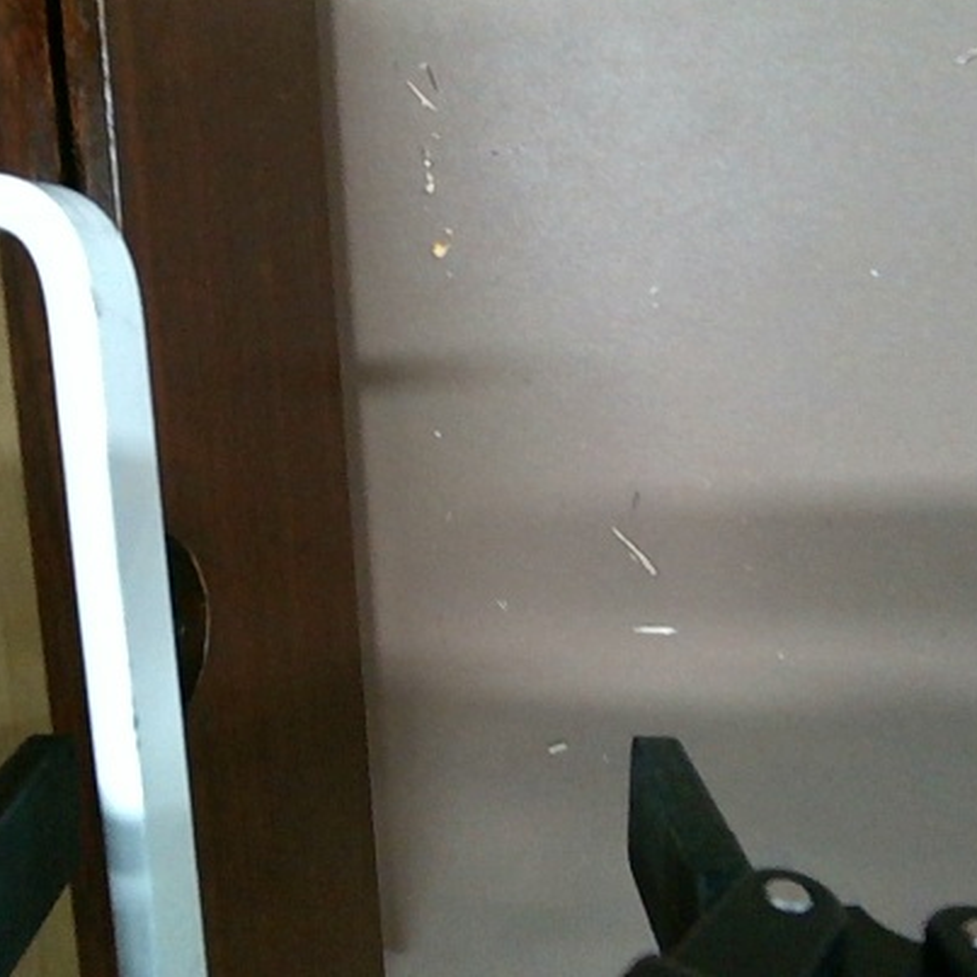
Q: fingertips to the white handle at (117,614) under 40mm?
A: Nope.
